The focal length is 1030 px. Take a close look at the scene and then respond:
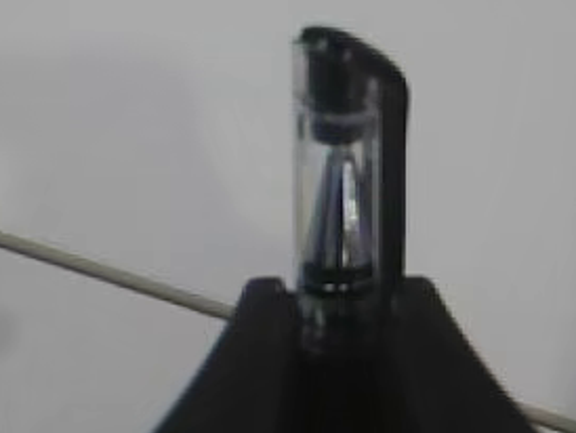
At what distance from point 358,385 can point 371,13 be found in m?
0.35

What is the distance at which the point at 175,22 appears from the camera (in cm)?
43.3

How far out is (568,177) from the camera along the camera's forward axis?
408mm

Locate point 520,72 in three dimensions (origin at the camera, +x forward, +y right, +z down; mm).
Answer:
(434, 99, -61)

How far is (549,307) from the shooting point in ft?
1.24

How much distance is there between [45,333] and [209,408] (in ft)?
0.91

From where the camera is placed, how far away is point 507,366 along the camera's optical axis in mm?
365

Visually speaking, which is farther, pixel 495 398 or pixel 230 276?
pixel 230 276

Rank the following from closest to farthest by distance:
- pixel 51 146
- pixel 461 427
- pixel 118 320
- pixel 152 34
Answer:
pixel 461 427 → pixel 118 320 → pixel 51 146 → pixel 152 34

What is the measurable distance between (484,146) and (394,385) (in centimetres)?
32.6

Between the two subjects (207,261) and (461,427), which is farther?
(207,261)

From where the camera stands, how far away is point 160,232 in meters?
0.38

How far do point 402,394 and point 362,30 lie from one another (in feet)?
1.18

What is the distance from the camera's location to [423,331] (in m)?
0.10

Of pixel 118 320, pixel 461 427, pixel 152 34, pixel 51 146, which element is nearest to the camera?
pixel 461 427

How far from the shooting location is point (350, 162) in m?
0.10

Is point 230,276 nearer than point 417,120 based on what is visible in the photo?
Yes

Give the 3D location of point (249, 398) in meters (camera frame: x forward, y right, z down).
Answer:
(0.092, -0.003, 0.015)

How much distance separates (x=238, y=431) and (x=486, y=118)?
34.8cm

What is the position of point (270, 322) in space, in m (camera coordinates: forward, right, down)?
(0.105, -0.002, 0.010)

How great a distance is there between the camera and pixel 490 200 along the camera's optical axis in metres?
0.40

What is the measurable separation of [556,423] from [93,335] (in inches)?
6.23

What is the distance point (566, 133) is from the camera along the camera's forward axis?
1.373ft
